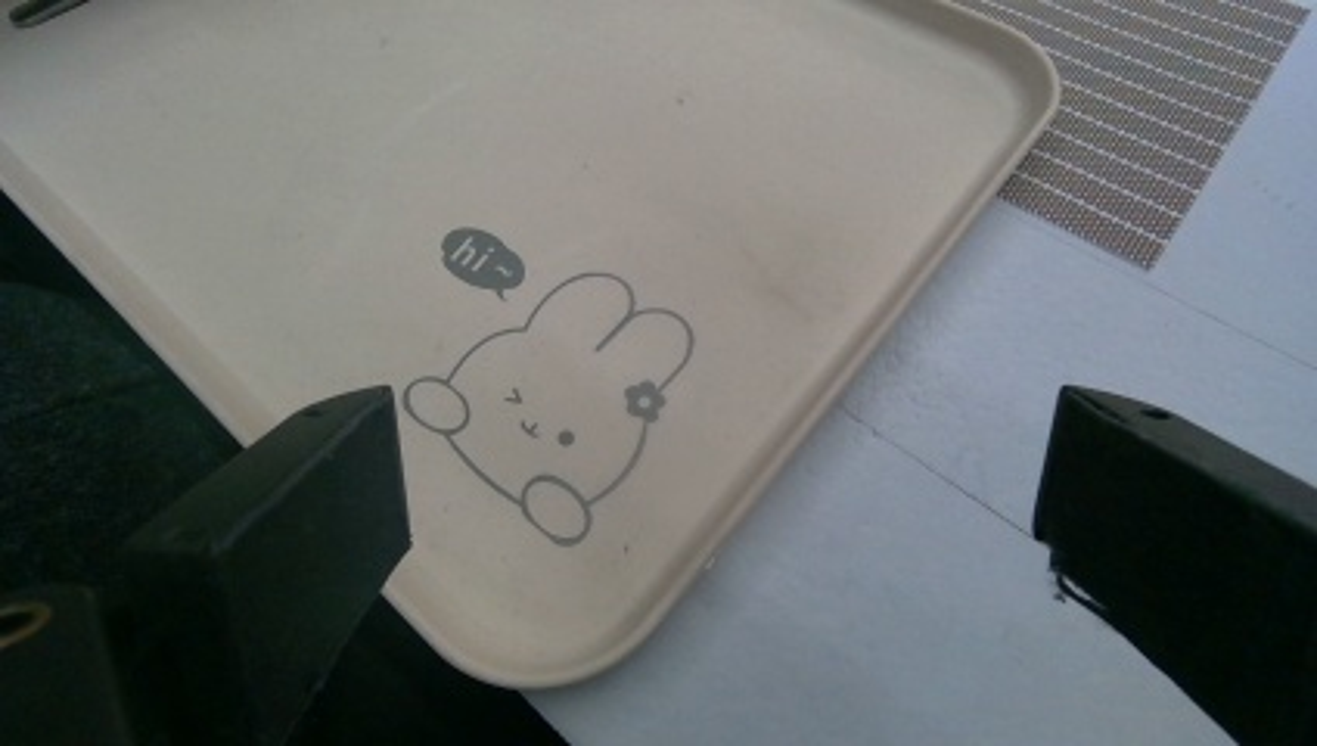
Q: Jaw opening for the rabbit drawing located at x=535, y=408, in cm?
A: 6.7 cm
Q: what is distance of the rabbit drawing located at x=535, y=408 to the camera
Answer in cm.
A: 19.0 cm
